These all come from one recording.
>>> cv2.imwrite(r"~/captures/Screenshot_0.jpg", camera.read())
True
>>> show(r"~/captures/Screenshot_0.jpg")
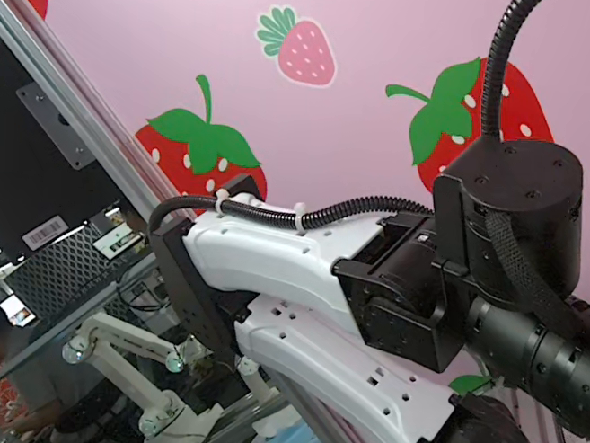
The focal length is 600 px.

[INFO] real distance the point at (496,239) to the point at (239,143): 54.3 centimeters
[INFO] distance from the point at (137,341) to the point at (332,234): 104.7 centimeters
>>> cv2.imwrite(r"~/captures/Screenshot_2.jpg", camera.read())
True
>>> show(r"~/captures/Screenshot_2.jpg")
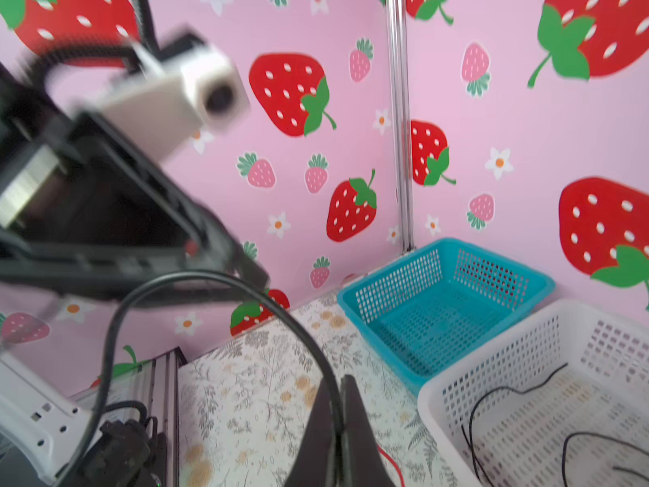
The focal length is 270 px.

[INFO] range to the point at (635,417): 36.8 centimeters
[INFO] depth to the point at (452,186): 69.2 centimeters
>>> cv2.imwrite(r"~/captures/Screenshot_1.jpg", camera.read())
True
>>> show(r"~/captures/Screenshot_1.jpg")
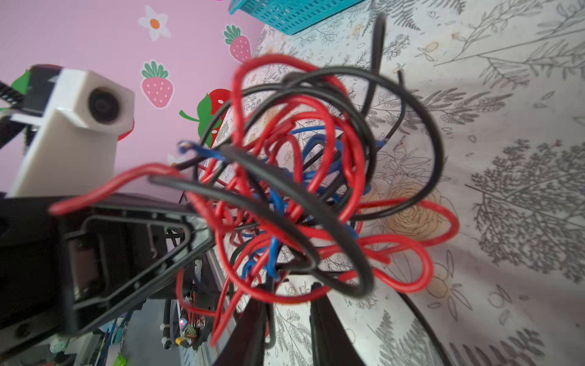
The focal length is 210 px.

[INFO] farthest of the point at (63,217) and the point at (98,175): the point at (98,175)
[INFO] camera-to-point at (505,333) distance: 9.4 centimeters
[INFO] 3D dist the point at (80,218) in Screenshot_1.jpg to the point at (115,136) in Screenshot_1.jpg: 6.5 centimeters
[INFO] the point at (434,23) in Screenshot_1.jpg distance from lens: 17.0 centimeters
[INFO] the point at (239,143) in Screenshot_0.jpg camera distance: 77.8 centimeters
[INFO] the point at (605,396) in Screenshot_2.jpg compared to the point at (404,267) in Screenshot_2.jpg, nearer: the point at (605,396) in Screenshot_2.jpg
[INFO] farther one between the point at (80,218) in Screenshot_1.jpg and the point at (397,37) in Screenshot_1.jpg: the point at (397,37) in Screenshot_1.jpg
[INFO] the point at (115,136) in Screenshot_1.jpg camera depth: 14.7 centimeters
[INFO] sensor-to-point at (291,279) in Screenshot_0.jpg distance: 42.9 centimeters
